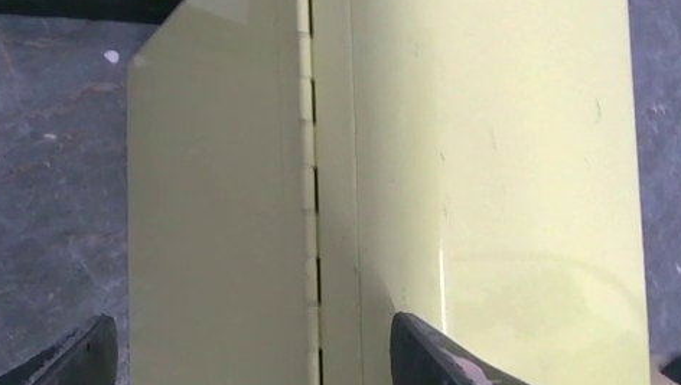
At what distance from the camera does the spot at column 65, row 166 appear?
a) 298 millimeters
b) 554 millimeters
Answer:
a
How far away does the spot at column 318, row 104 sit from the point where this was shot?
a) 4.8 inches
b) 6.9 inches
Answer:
b
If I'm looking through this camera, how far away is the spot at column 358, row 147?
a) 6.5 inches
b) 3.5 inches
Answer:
a
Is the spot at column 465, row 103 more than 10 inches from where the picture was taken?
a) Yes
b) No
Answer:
b
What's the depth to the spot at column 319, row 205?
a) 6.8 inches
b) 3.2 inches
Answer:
a
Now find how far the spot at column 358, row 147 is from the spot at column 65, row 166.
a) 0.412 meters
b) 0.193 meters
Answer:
b
